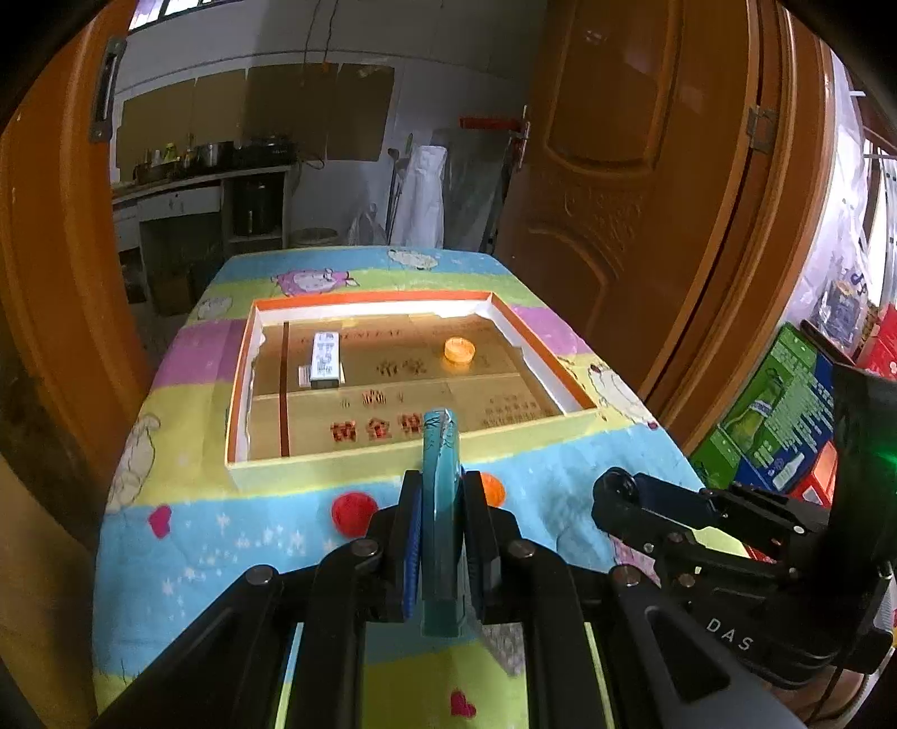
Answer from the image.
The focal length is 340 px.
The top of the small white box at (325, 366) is 16 mm above the table.
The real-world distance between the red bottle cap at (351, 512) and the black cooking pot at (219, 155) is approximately 1844 mm.
